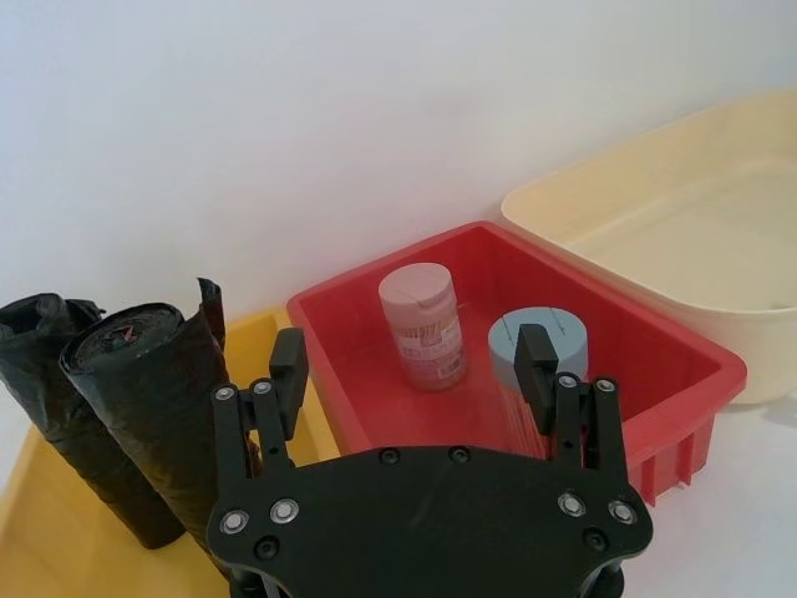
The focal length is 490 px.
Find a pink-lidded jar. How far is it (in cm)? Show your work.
Position in the image: (421, 318)
Edge pixels: (411, 264), (436, 390)
Size in the image = sqrt((436 - 411)**2 + (390 - 264)**2) = 128 px
Real size ~ 9.5 cm
Distance = focal length * real size / size in the image = 490 * 9.5 / 128 = 36.4 cm
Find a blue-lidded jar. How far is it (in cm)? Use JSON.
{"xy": [498, 360], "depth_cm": 26.3}
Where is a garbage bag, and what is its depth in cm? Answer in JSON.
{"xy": [50, 386], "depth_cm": 23.4}
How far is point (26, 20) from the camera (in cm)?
26.6
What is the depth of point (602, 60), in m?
0.463
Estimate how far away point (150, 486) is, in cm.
28.3
